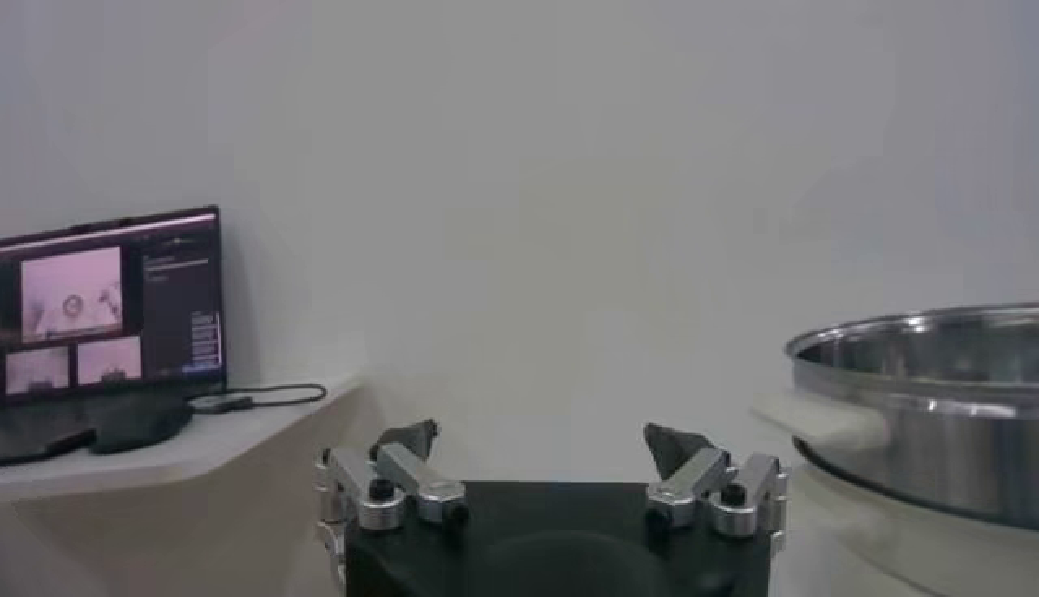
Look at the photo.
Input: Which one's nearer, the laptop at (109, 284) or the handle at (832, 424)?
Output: The handle
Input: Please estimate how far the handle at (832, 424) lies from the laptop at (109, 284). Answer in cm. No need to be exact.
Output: 86 cm
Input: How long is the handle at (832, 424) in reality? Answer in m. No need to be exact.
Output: 0.09 m
